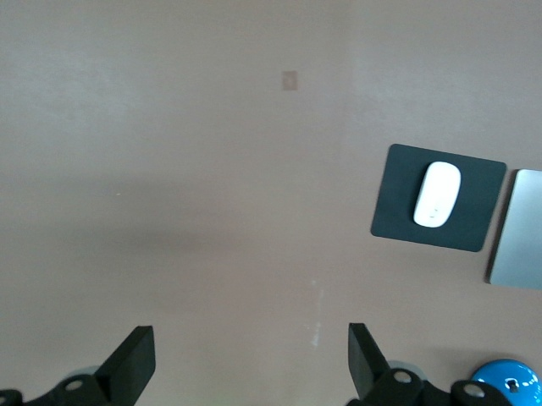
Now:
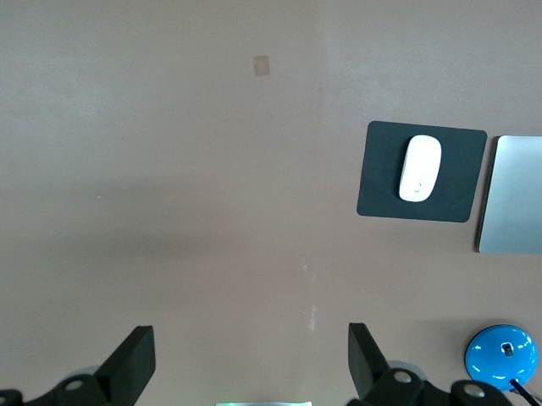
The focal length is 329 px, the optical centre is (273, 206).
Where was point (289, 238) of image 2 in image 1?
[300, 251]
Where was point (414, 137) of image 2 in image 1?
[434, 163]
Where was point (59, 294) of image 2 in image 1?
[69, 286]
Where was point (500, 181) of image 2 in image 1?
[516, 214]
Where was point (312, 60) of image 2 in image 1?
[340, 80]
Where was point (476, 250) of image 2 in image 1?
[487, 281]
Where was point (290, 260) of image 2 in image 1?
[300, 273]
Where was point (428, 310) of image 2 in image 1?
[434, 337]
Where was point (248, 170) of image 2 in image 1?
[267, 181]
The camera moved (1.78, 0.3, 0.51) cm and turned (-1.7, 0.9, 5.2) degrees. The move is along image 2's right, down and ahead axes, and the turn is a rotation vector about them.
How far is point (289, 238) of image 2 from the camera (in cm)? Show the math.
Match in image 1: (300, 251)
Lens distortion: small
Corrected for the turn = (300, 251) rotated by (1.7, -0.9, -5.2) degrees = (298, 239)
Disparity in x = 298 - 289 = 9 px, too small to triangulate
Depth by eye ≈ 58.0 cm
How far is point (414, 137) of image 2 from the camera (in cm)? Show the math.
Match in image 1: (434, 163)
Lens distortion: small
Corrected for the turn = (434, 163) rotated by (1.7, -0.9, -5.2) degrees = (423, 139)
Disparity in x = 423 - 414 = 9 px, too small to triangulate
Depth by eye ≈ 53.1 cm
